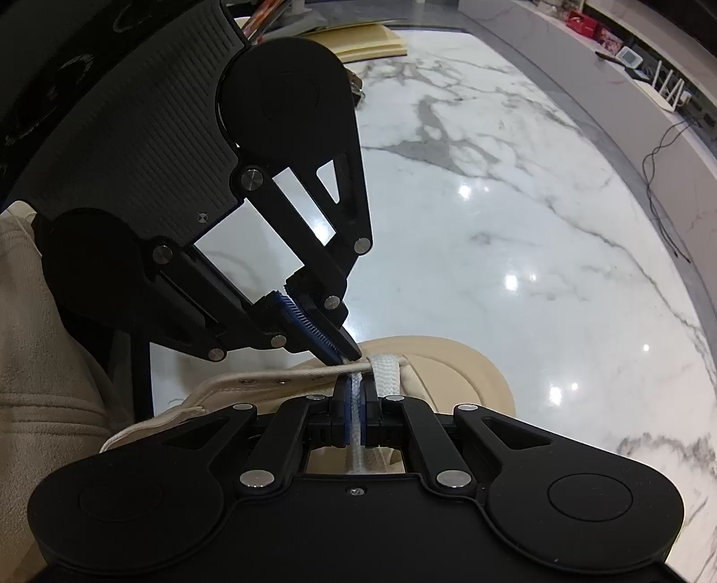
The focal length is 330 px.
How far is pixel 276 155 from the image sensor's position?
93 millimetres

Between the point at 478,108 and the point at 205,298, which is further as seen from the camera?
the point at 478,108

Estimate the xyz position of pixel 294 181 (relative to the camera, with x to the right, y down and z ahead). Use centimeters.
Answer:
(-5.9, -11.5, 30.5)

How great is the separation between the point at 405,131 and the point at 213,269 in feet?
1.015

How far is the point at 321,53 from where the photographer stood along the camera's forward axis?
0.255ft

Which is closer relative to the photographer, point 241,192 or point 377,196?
point 241,192

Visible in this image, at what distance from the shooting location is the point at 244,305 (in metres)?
0.128

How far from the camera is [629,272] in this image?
268 millimetres

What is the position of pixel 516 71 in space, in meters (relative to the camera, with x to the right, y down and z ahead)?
(0.285, -0.407, 0.441)

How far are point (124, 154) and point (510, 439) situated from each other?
129 millimetres

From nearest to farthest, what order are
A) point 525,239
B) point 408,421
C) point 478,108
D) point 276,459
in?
point 276,459
point 408,421
point 525,239
point 478,108

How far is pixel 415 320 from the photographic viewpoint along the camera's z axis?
0.811ft

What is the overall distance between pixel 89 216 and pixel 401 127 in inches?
13.66

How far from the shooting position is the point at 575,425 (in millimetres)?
209

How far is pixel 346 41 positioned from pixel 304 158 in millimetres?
488

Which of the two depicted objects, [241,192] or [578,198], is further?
[578,198]

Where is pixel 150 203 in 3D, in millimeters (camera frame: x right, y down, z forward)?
(-62, -30, 85)

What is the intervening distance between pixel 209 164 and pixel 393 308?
18.6cm

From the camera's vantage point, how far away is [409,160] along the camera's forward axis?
0.321 meters

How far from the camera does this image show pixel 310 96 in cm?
8.6

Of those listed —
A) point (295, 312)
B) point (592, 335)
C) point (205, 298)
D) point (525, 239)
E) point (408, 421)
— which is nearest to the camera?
point (408, 421)

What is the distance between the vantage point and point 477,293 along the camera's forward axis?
10.10 inches
